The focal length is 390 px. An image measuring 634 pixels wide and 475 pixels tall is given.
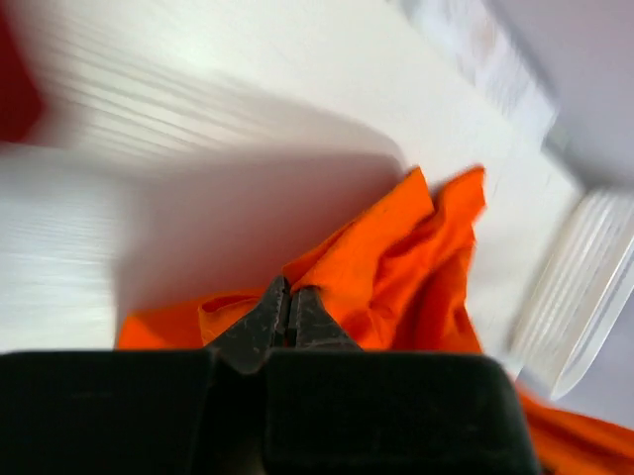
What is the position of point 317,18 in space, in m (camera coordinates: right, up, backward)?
(0.004, 0.122, -0.211)

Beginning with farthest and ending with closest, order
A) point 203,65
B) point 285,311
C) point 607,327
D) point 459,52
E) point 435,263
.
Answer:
point 607,327
point 435,263
point 459,52
point 203,65
point 285,311

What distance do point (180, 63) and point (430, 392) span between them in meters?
0.186

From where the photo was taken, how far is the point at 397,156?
295mm

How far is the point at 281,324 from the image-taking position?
98 millimetres

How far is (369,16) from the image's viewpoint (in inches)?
9.14

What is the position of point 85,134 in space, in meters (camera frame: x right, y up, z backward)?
(-0.095, 0.046, -0.164)

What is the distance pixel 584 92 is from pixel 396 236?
246 millimetres

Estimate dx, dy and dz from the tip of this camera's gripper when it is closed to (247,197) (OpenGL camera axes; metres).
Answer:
(-0.031, 0.042, -0.077)

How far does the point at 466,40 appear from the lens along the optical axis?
30.2 centimetres

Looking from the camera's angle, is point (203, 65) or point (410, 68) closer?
point (203, 65)

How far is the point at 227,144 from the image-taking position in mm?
206

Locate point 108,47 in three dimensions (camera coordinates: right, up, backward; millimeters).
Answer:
(-82, 80, -158)

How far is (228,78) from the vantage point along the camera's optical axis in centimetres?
19.3

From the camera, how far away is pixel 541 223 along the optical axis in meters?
0.531

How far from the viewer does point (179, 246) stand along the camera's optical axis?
211 millimetres

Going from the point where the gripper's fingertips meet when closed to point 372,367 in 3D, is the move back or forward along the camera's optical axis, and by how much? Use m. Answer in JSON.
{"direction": "back", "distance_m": 0.116}

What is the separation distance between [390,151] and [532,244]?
0.363 metres

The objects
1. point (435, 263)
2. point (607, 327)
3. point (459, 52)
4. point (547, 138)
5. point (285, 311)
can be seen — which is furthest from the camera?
point (607, 327)

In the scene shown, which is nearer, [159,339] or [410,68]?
[159,339]

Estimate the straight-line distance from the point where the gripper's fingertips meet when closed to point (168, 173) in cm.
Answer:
9.2

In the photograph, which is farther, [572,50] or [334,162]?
[572,50]

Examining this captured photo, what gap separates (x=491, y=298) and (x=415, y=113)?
0.334 m

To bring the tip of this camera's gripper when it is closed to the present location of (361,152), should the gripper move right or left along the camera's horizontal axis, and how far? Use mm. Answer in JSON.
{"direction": "right", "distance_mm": 41}

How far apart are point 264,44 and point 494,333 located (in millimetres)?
542

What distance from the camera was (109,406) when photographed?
0.103 feet

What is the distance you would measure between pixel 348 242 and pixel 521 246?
394mm
